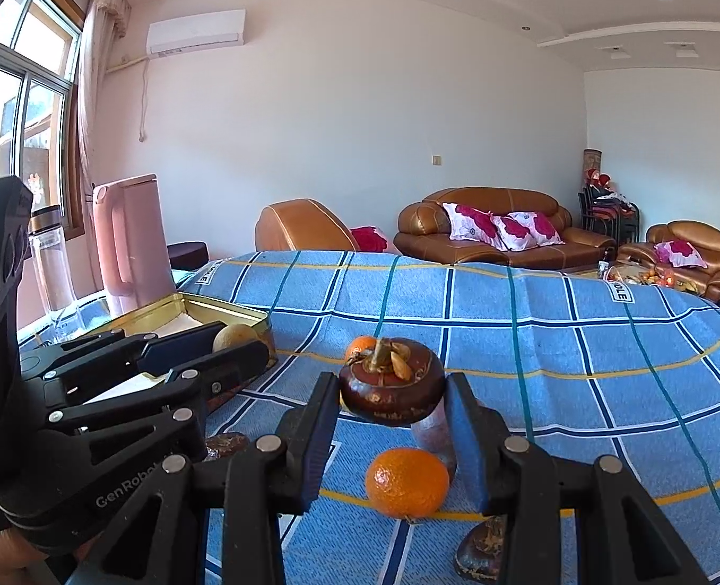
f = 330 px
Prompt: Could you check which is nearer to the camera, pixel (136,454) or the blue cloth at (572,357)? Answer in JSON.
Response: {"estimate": "pixel (136,454)"}

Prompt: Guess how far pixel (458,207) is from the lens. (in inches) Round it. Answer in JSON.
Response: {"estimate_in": 97}

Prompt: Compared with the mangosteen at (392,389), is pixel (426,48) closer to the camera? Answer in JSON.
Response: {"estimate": false}

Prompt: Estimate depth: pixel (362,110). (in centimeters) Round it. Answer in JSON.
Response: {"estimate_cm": 241}

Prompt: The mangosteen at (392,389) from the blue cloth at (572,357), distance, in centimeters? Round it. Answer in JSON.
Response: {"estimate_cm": 27}

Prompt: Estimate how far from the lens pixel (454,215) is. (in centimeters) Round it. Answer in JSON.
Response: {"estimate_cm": 241}

